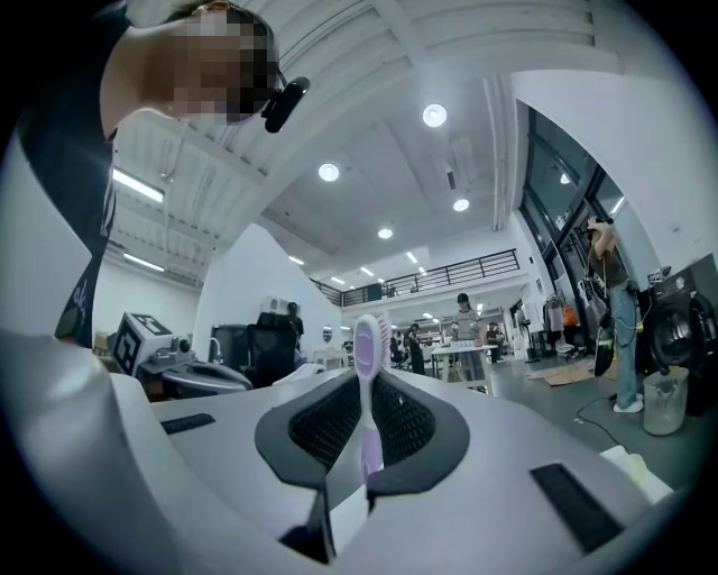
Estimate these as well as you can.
What is the distance between the camera and the surface at (486, 283) in feet? about 16.7 feet
What is the distance between the camera and the surface at (314, 190) in feet? about 17.0 feet
What is the distance between the camera and the surface at (489, 244) in feet? about 17.8 feet
What is the distance between the camera and the surface at (454, 215) in feet? about 19.3 feet
